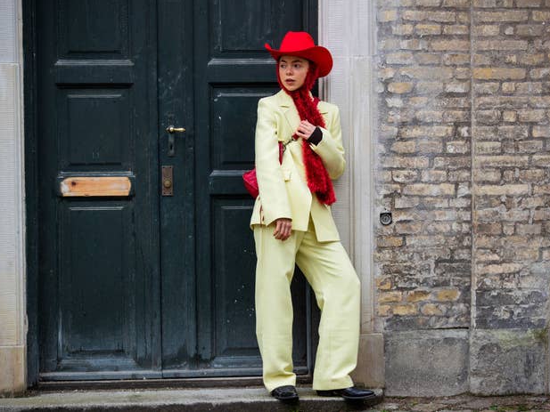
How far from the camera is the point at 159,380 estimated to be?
5.07 m

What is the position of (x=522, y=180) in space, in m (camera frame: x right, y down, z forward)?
(1.48, -0.15, 5.04)

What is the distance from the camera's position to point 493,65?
16.4 ft

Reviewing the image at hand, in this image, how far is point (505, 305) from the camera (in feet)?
16.6

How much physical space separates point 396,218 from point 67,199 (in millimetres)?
1950

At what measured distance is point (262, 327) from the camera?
4654 millimetres

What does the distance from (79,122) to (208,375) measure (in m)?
1.70

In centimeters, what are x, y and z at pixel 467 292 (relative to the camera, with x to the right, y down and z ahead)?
(115, 52, 505)

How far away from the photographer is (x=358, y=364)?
196 inches

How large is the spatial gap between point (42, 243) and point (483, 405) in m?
2.75

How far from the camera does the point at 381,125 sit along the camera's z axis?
497 cm

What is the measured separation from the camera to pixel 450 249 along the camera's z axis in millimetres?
5029

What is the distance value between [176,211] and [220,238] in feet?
1.03

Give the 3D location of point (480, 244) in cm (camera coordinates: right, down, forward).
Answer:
(122, 23, 502)

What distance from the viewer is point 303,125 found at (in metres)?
4.54

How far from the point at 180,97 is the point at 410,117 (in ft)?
4.49

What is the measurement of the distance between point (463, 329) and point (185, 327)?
167cm

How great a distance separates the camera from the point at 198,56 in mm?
5062
